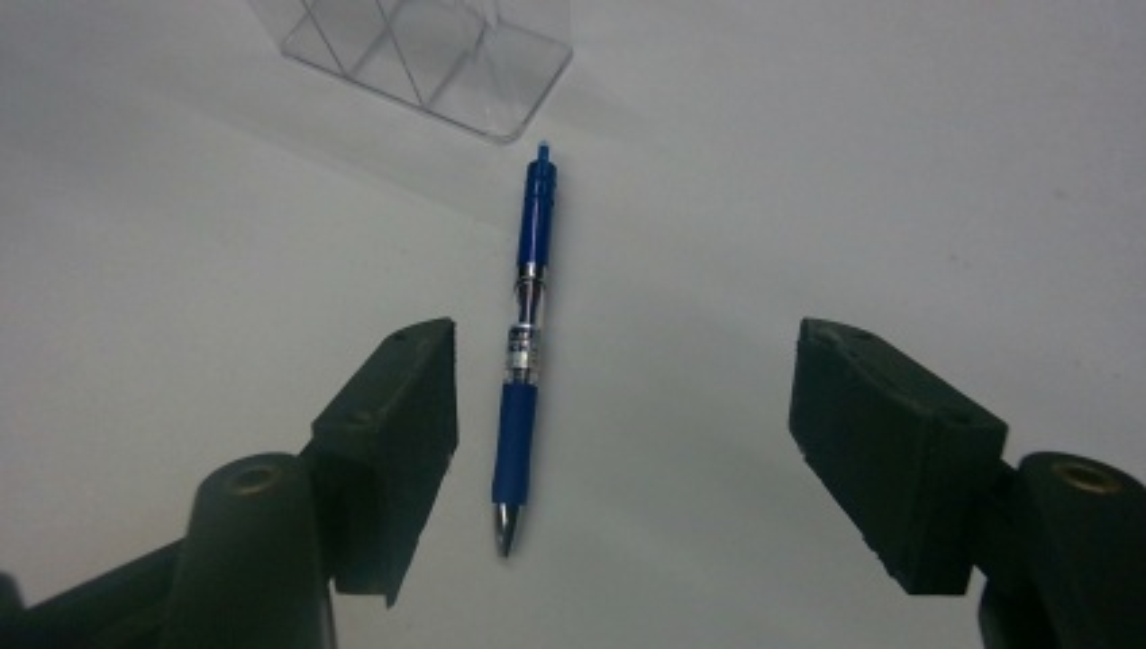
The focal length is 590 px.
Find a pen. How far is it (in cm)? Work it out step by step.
Position in the image: (522, 350)
Edges: (503, 555), (543, 141)
Apparent span = √((543 - 503)² + (555 - 141)²) = 416 px
Actual span ≈ 14.8 cm
Distance = focal length · actual span / apparent span = 590 · 14.8 / 416 = 21.0 cm
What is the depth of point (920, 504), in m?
0.07
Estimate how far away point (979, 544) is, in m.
0.07
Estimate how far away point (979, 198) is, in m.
0.22
